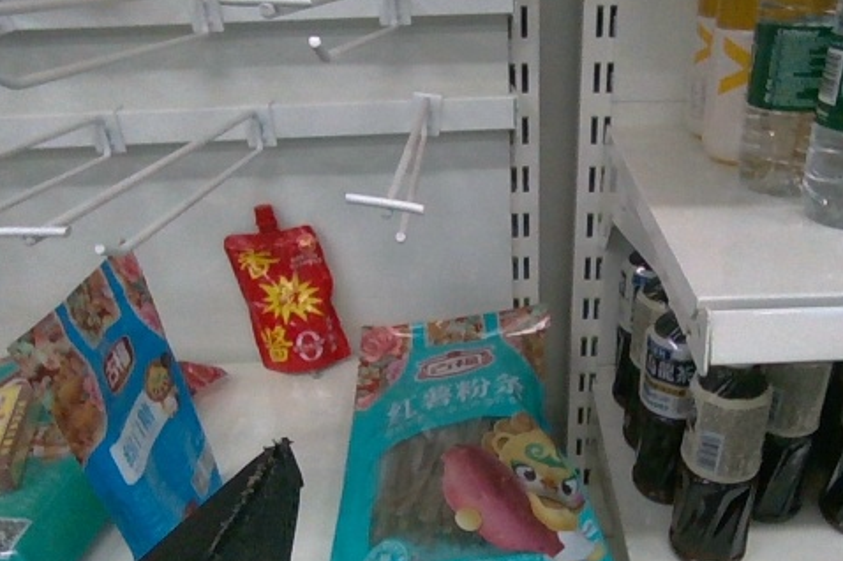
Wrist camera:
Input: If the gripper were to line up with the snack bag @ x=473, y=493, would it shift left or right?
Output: left
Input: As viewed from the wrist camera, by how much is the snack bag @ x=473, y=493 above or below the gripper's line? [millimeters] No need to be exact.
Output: 313 mm down
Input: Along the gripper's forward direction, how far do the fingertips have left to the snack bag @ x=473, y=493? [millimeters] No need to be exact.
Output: 314 mm
